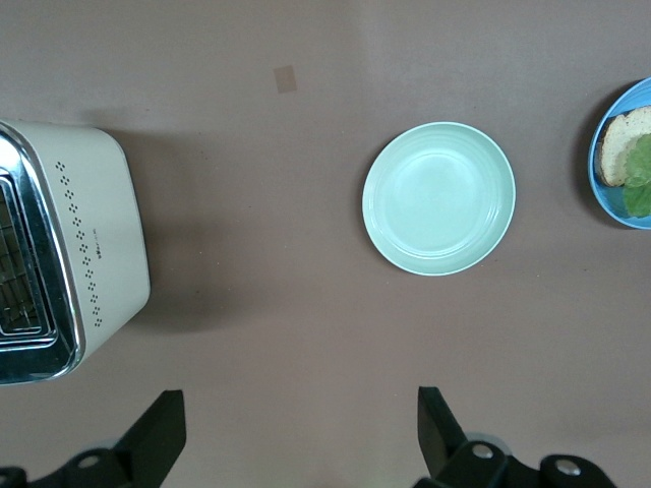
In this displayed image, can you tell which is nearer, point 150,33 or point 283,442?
point 150,33

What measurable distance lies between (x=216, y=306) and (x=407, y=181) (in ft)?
1.04

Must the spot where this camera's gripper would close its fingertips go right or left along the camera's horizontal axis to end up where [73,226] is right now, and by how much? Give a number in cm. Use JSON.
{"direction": "left", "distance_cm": 23.1}

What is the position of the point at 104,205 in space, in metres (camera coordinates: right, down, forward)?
(-0.242, -0.046, 0.422)

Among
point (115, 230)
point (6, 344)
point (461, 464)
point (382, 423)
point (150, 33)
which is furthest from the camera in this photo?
point (382, 423)

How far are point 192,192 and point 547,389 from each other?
60.4 cm

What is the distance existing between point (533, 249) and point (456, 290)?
121 mm

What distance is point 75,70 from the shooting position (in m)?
0.48

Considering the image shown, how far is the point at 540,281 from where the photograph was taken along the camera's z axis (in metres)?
0.56

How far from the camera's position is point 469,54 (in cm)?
48.7

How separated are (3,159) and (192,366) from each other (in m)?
0.36

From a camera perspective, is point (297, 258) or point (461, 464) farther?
point (297, 258)

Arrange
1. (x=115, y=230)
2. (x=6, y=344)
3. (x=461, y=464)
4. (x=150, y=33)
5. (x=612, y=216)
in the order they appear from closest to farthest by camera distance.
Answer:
(x=461, y=464) < (x=6, y=344) < (x=115, y=230) < (x=150, y=33) < (x=612, y=216)

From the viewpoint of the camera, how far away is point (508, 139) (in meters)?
0.51

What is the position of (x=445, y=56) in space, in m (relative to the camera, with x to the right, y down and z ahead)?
(0.145, -0.239, 0.487)

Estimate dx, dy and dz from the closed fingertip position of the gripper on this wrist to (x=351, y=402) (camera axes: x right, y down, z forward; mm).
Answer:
(45, 174, 440)

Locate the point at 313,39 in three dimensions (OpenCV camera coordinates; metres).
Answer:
(-0.018, -0.255, 0.477)

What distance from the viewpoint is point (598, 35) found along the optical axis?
1.592 ft

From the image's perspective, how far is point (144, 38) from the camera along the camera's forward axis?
1.544 ft

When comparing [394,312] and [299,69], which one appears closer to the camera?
[299,69]

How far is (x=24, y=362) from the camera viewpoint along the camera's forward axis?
373 mm

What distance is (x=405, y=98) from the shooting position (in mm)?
497

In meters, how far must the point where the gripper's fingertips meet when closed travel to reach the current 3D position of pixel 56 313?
0.31

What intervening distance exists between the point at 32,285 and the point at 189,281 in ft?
0.69

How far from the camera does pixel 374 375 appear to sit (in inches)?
23.36

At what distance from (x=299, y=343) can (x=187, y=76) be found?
0.39 meters

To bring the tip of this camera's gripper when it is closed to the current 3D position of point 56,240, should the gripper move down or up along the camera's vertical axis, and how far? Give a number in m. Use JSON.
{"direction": "up", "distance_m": 0.069}
